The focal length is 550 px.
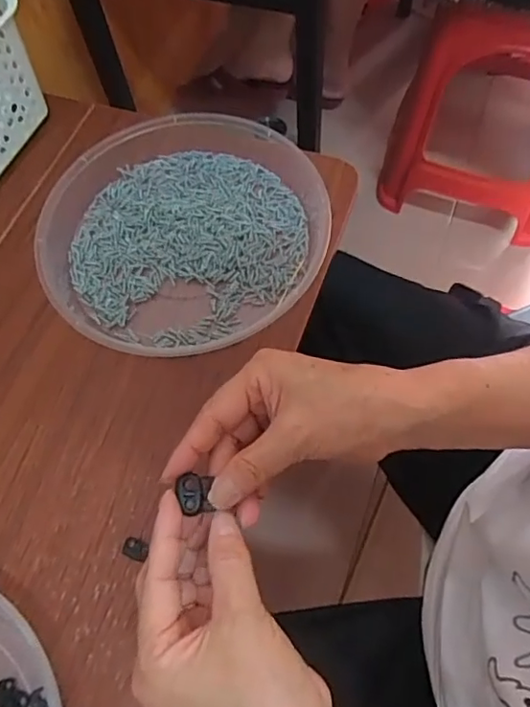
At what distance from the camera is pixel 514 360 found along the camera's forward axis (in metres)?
0.33

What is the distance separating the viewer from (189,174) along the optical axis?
50.3 cm

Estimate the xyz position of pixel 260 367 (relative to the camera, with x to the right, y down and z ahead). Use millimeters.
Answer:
(-3, 7, 308)

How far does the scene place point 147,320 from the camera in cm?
44.5

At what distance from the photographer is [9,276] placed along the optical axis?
468mm

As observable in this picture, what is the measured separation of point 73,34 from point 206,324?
661mm

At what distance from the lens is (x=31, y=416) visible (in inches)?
16.72

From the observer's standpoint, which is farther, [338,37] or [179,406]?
[338,37]

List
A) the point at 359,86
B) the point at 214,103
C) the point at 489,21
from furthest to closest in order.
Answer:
the point at 359,86
the point at 214,103
the point at 489,21

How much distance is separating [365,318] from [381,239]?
621 mm

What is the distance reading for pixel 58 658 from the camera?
349 millimetres

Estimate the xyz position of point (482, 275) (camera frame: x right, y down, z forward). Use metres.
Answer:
(0.436, -0.157, 1.105)

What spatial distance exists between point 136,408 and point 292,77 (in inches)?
37.22

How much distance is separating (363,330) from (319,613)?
0.860 ft

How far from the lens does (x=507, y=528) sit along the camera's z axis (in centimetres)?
32.9

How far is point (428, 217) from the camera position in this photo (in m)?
1.12

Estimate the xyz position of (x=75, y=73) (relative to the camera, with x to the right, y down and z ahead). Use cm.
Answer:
(-30.6, -45.2, 86.9)

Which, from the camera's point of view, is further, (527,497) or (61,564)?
(61,564)

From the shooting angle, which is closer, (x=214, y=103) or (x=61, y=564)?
(x=61, y=564)

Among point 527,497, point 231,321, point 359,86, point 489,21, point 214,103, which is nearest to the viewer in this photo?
point 527,497

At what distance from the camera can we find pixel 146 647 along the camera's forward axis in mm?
254

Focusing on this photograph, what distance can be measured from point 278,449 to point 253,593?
0.07 m

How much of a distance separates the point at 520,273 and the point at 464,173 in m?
0.24
